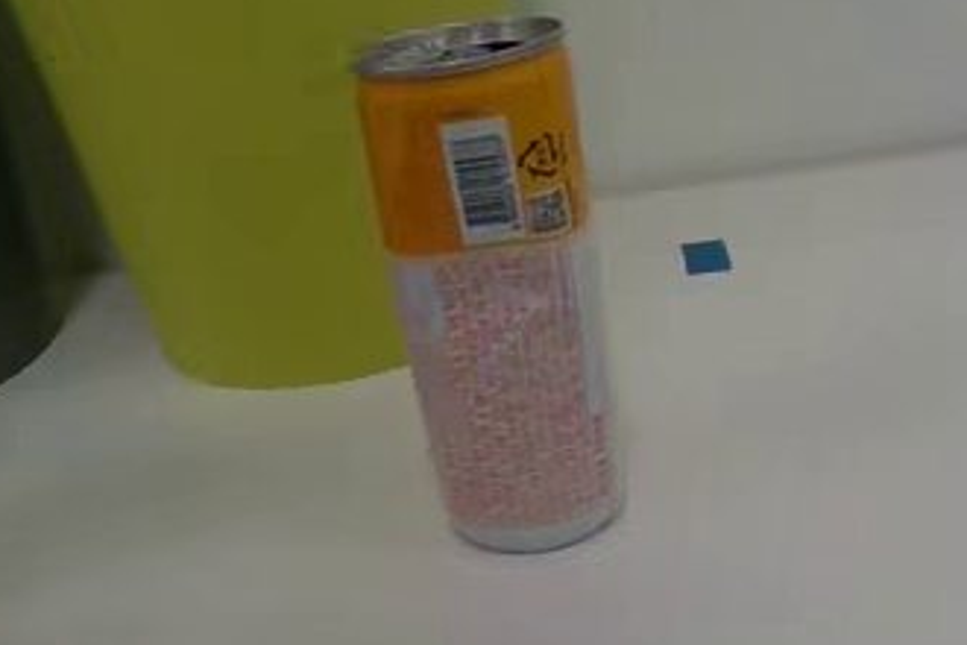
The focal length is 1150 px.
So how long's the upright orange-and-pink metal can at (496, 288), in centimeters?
13.9

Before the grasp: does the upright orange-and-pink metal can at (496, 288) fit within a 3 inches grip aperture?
Yes

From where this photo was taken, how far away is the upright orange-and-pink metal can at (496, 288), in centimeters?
28.0

